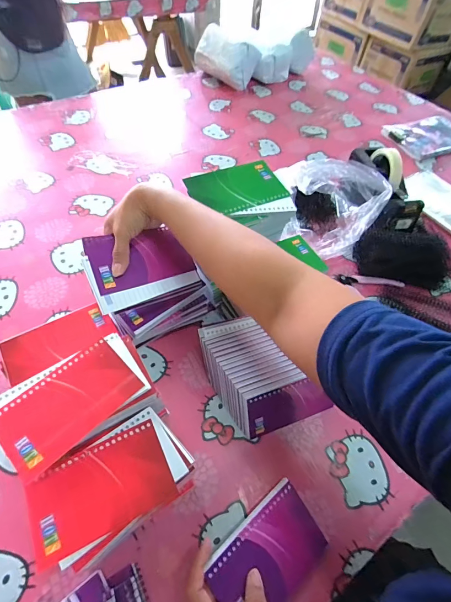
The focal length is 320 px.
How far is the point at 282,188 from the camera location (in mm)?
455

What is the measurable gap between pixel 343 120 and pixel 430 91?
1670 mm

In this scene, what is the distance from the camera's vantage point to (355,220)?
1.912 ft

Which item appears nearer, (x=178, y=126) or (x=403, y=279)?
(x=403, y=279)

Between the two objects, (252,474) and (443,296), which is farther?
(443,296)

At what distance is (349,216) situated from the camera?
0.59 meters

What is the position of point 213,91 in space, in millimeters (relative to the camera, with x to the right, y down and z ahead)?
(-39, -661, 1028)

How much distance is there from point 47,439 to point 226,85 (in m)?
1.13

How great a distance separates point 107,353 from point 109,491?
13.9cm

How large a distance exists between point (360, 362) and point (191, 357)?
0.31m

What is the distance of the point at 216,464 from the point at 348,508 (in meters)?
0.17

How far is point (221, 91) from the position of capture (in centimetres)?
103.9

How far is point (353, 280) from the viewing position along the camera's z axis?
1.955 ft

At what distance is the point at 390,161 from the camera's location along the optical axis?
63.7cm

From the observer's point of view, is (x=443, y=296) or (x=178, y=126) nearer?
(x=443, y=296)

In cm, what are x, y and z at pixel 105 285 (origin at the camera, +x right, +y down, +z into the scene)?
(-15.2, -2.0, 41.0)

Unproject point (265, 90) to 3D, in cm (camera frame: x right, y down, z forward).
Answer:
(13.1, -68.8, 106.4)

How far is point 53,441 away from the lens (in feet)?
1.02

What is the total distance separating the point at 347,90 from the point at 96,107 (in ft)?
2.72

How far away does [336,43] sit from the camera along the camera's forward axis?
211.4 centimetres

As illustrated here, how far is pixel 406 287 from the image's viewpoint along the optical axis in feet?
1.95

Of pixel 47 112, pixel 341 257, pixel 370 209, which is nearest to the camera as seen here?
pixel 370 209

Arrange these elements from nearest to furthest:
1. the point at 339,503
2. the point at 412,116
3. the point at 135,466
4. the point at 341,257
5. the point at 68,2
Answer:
the point at 135,466 → the point at 339,503 → the point at 341,257 → the point at 412,116 → the point at 68,2
